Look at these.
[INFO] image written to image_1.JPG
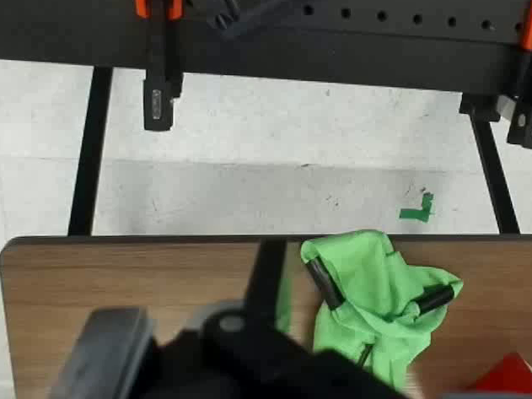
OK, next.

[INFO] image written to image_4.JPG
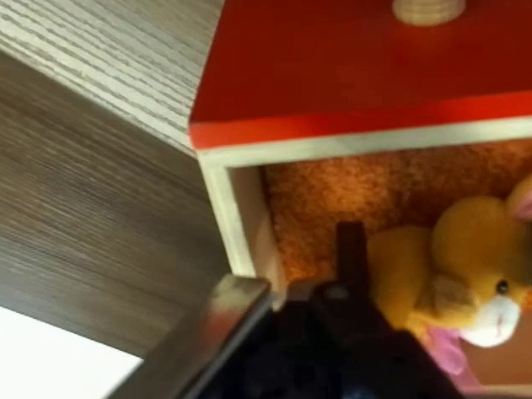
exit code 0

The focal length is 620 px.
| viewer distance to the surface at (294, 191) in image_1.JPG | 1.35 m |
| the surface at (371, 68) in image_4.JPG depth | 0.14 m |
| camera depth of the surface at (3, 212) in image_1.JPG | 1.34 m |
